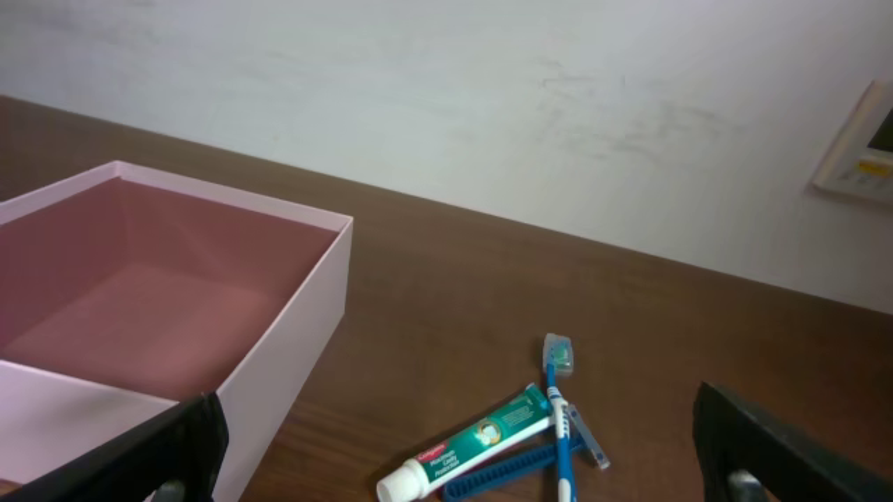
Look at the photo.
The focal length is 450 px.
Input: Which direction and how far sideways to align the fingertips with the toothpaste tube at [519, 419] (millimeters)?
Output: Roughly 51 millimeters right for the toothpaste tube at [519, 419].
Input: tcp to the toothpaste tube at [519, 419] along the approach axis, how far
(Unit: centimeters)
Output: 16.0 centimeters more.
